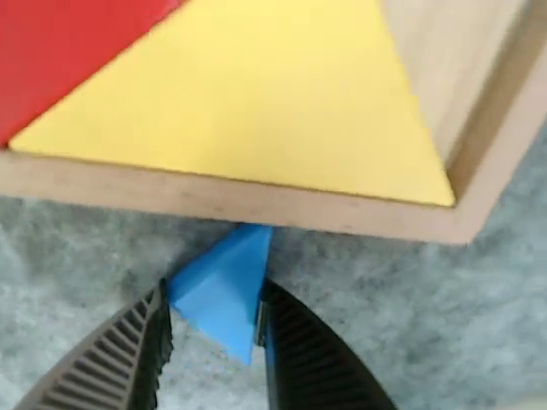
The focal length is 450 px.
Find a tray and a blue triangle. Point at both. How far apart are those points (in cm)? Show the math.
Tray: at (208, 199), depth ≈ 9.7 cm
Blue triangle: at (224, 284), depth ≈ 11.3 cm
Offset in the image plane ≈ 2.0 cm
Depth offset = 11.3 - 9.7 = 1.6 cm
Total distance = √(offset in the image plane² + depth offset²) = √(2.0² + 1.6²) = 2.6 cm
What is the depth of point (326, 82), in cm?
8.6
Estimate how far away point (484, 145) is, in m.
0.102
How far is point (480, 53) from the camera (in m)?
0.091
